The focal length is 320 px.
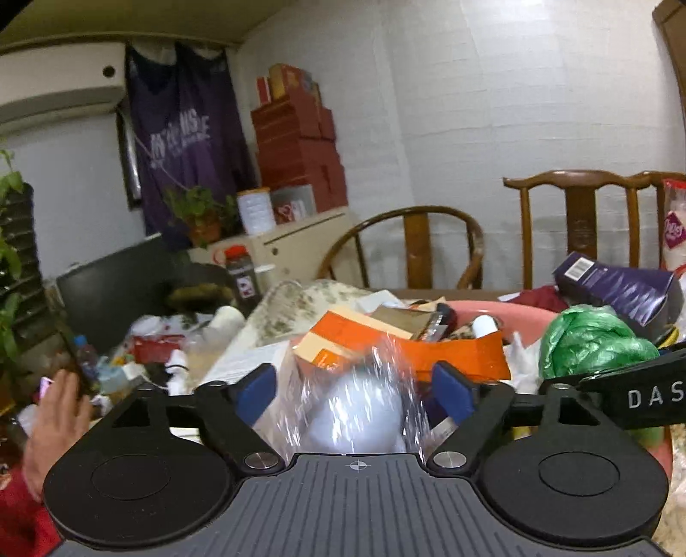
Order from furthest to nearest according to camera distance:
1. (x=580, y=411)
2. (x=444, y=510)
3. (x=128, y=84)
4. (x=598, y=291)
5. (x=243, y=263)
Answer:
1. (x=128, y=84)
2. (x=243, y=263)
3. (x=598, y=291)
4. (x=580, y=411)
5. (x=444, y=510)

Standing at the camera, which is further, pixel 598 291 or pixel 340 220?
pixel 340 220

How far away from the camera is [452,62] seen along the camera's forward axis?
3.550 feet

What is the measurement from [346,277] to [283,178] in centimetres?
52.4

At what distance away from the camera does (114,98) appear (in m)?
0.948

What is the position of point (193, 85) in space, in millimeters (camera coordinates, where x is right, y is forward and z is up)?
(-848, 1246, 1066)

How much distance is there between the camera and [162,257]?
3.434ft

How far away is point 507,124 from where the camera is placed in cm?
108.6

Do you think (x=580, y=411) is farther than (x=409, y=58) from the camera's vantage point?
No

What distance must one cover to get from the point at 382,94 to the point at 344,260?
82.1 cm

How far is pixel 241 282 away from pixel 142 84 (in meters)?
1.231

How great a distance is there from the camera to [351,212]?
1.534m

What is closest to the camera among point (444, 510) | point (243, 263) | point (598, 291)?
point (444, 510)

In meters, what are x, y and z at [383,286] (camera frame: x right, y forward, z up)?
(0.132, 1.619, 0.020)

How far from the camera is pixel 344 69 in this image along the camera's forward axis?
1.327 meters

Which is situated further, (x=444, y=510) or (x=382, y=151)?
(x=382, y=151)

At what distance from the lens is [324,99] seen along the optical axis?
1.437 m

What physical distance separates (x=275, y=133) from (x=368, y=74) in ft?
1.788

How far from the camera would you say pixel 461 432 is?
7.1 cm

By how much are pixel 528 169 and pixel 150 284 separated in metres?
1.538

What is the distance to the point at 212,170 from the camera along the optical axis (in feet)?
4.618

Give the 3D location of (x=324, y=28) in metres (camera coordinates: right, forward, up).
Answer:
(-0.171, 1.253, 1.372)

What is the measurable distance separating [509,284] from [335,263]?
793mm
